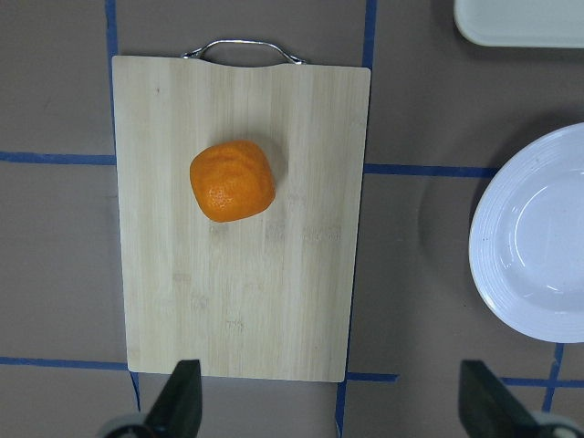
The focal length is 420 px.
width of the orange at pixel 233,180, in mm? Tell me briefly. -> The span of the orange at pixel 233,180 from edge to edge is 69 mm.
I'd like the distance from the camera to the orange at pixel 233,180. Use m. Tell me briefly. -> Looking through the camera, the orange at pixel 233,180 is about 0.351 m away.
